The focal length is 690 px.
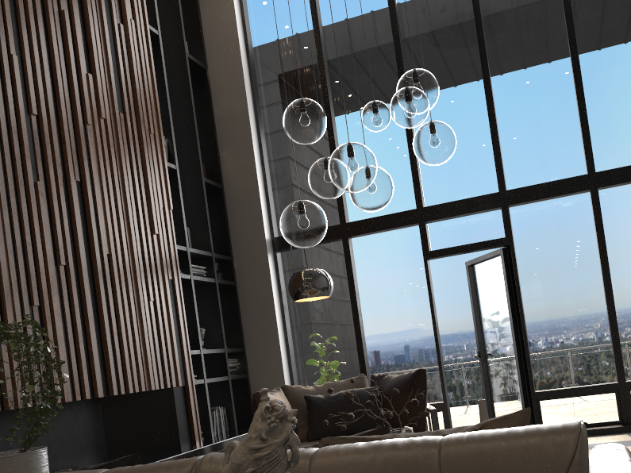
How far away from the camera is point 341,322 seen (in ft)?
25.0

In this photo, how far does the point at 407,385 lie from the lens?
5.39 metres

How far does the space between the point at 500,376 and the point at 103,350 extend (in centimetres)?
424

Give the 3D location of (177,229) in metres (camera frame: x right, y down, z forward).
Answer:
(-1.36, -0.05, 7.03)

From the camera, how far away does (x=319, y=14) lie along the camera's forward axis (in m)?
8.15

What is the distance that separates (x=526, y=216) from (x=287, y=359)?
2977mm

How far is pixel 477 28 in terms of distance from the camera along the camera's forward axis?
7438 mm

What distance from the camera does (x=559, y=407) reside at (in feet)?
22.0

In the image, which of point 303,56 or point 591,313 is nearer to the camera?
point 591,313

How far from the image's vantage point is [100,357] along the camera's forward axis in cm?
511

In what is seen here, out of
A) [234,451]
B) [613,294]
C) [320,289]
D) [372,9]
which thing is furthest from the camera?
[372,9]

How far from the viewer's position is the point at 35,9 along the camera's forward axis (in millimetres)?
5344

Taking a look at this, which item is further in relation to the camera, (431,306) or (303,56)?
(303,56)

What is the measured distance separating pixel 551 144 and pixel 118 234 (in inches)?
169

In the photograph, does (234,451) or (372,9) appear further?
(372,9)

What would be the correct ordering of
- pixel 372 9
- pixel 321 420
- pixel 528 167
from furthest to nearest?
pixel 372 9 > pixel 528 167 > pixel 321 420

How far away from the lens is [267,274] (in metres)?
7.72

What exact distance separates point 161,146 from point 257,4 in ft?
8.88

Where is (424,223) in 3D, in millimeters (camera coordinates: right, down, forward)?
(1140, -131, 7356)

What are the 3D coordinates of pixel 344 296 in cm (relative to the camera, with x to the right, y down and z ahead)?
(32, 66, 766)

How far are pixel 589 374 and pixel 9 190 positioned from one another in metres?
5.36

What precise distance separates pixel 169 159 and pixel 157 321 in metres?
1.93

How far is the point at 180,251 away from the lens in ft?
22.7
